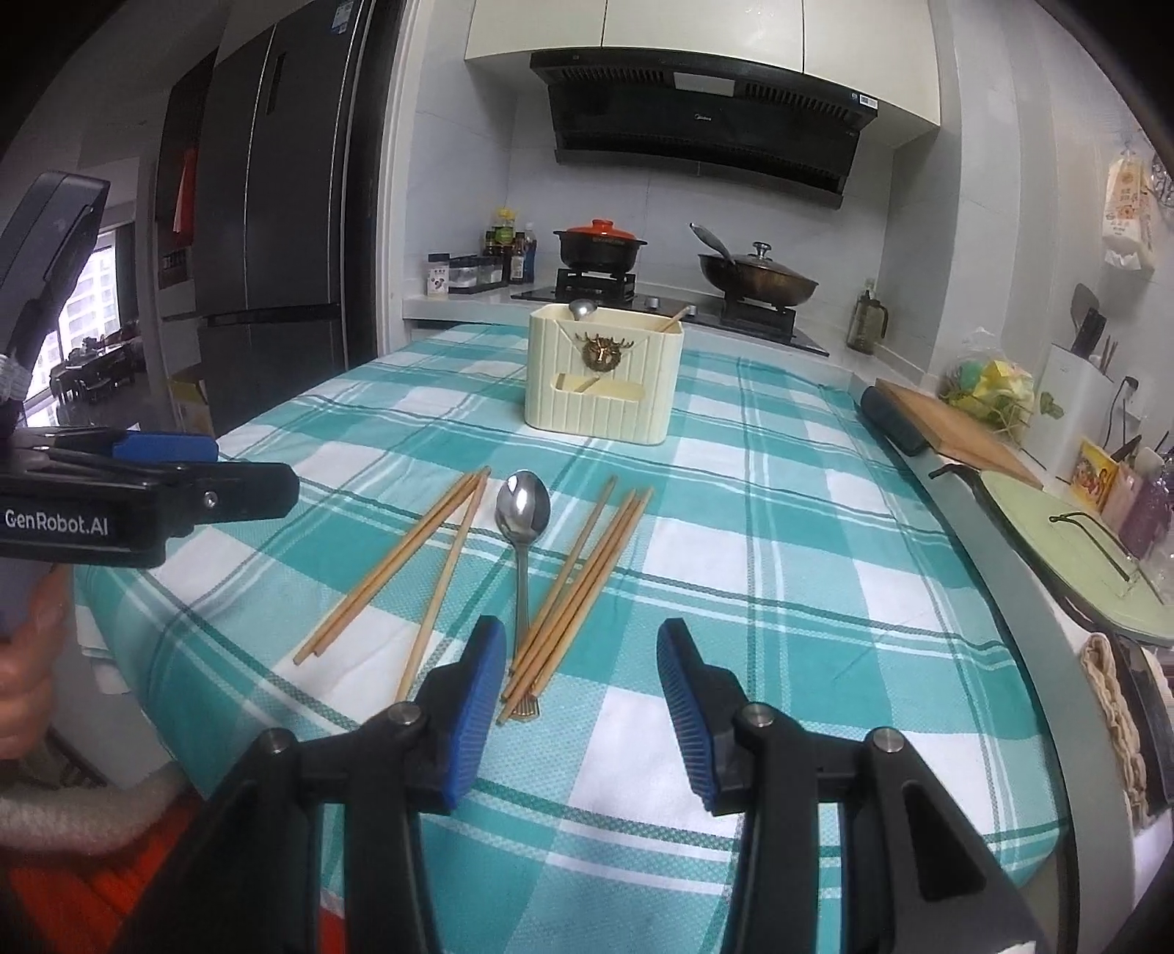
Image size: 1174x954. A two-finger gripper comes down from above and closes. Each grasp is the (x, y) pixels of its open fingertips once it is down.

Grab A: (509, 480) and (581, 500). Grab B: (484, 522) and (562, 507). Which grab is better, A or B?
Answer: B

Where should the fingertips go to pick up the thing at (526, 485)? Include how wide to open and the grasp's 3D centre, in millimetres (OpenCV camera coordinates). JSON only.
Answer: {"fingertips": [[483, 495], [577, 523]], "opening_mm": 80, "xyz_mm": [-38, 1, 339]}

